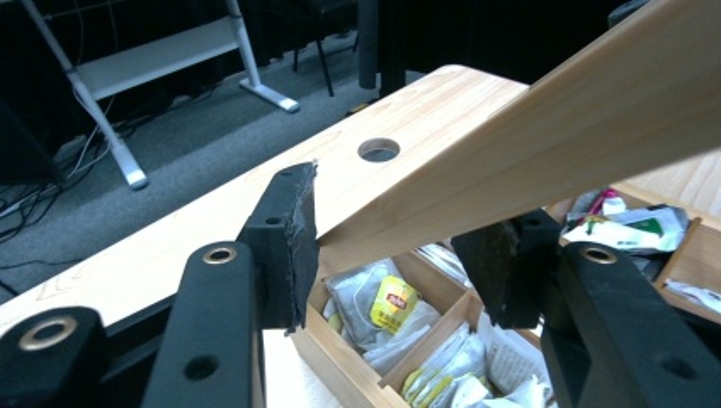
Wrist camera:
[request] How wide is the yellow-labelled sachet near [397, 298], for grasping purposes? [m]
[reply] 0.024
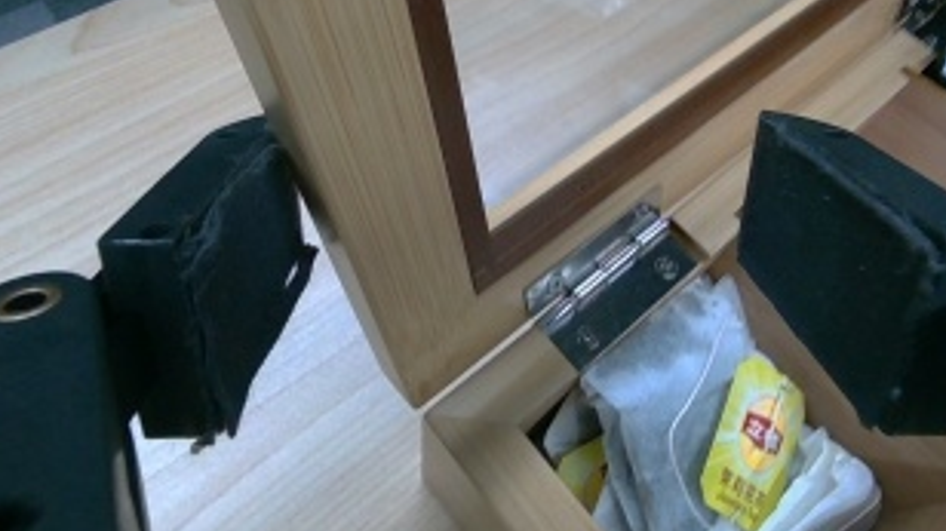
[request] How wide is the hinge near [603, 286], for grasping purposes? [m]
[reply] 0.019
